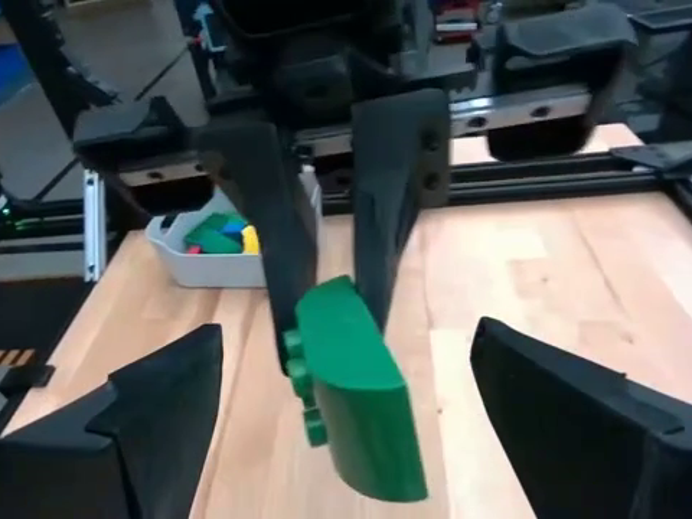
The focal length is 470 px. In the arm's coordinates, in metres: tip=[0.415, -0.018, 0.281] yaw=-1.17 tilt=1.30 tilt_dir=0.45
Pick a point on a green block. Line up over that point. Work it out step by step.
Green block: pixel (359, 418)
Spot straight below the gripper: (352, 343)
Offset right in the image ≈ -0.001 m
Offset up in the image ≈ -0.018 m
Image right, in the arm's axes = (cos(yaw), sin(yaw)) = (cos(-1.17), sin(-1.17)) = (0.390, -0.921)
Image up, in the arm's axes = (-sin(yaw), cos(yaw)) = (0.921, 0.390)
Move = offset right × image right + offset up × image up = -0.001 × (0.390, -0.921) + (-0.018) × (0.921, 0.390) = (-0.017, -0.006) m
New position = tip + move = (0.415, -0.018) + (-0.017, -0.006) = (0.398, -0.024) m
Distance to move = √((-0.017)² + (-0.006)²) = 0.018 m
Lined up to begin with (within 0.02 m)? 0.018 < 0.02, so yes
